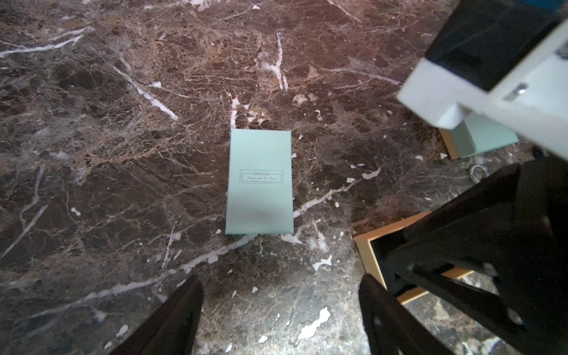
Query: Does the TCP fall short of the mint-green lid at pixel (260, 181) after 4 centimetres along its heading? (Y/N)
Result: Y
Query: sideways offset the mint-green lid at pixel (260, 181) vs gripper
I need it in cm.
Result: Should be 1.5 centimetres to the left.
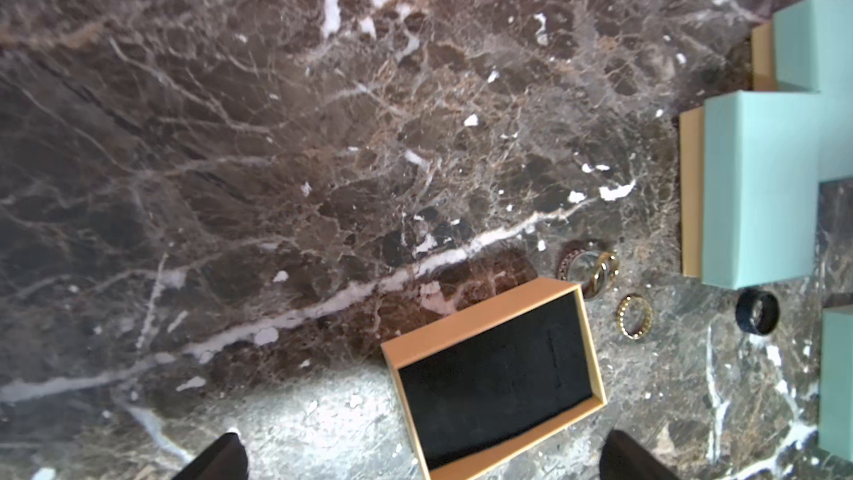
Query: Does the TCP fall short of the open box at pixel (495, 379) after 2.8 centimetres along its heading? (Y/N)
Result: Y
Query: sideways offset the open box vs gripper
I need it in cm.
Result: Should be 2.8 centimetres to the right.
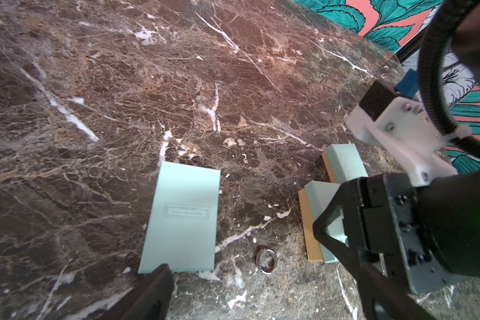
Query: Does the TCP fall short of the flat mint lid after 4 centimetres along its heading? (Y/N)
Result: Y
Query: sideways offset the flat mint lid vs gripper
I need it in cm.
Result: Should be 6.5 centimetres to the left.
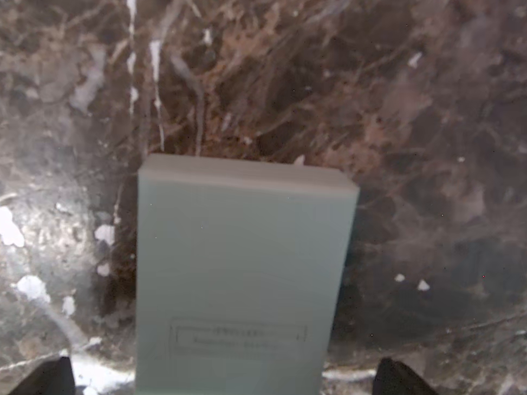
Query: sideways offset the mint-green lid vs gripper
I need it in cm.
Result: Should be 0.4 centimetres to the right.
